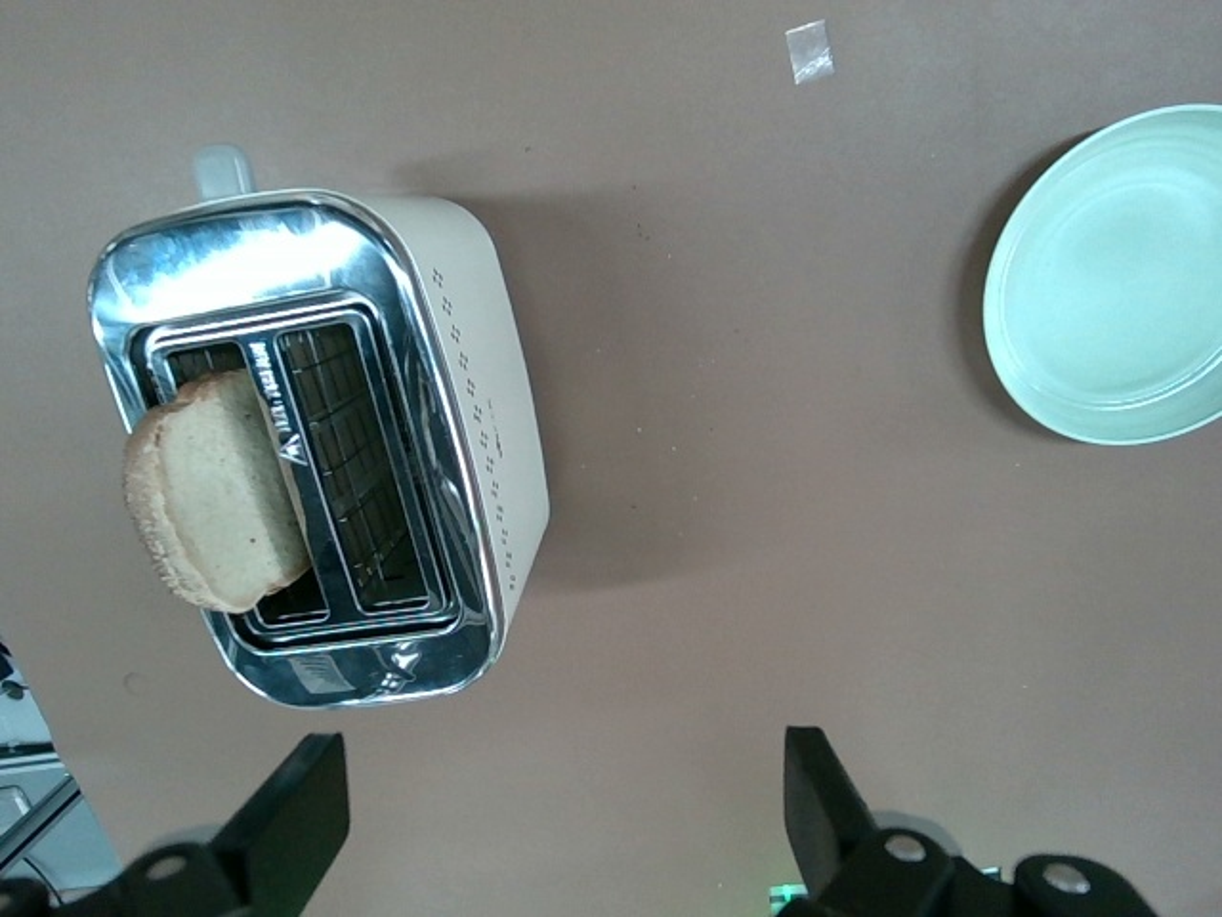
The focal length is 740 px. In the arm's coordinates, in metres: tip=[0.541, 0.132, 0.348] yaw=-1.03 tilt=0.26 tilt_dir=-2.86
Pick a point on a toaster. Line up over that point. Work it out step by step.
Toaster: at (363, 314)
Where the gripper would land: (637, 379)
Gap right in the picture ≈ -0.107 m
Gap up in the picture ≈ 0.071 m
Picture right, in the arm's axes = (cos(yaw), sin(yaw)) = (cos(-1.03), sin(-1.03)) = (0.515, -0.857)
Picture up, in the arm's axes = (-sin(yaw), cos(yaw)) = (0.857, 0.515)
Move = gap right × picture right + gap up × picture up = -0.107 × (0.515, -0.857) + 0.071 × (0.857, 0.515) = (0.006, 0.128) m
Target = tip + move = (0.541, 0.132) + (0.006, 0.128) = (0.547, 0.260) m
Distance to move = √(0.006² + 0.128²) = 0.128 m
Lined up already (within 0.02 m)? 0.128 ≥ 0.02, so no
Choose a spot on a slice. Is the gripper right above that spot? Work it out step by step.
Slice: at (205, 495)
Where the gripper would land: (637, 379)
Gap right in the picture ≈ -0.178 m
Gap up in the picture ≈ -0.003 m
Picture right, in the arm's axes = (cos(yaw), sin(yaw)) = (cos(-1.03), sin(-1.03)) = (0.515, -0.857)
Picture up, in the arm's axes = (-sin(yaw), cos(yaw)) = (0.857, 0.515)
Move = gap right × picture right + gap up × picture up = -0.178 × (0.515, -0.857) + (-0.003) × (0.857, 0.515) = (-0.094, 0.151) m
Target = tip + move = (0.541, 0.132) + (-0.094, 0.151) = (0.447, 0.283) m
Distance to move = √((-0.094)² + 0.151²) = 0.178 m
Lined up (within 0.02 m)? 0.178 ≥ 0.02, so no
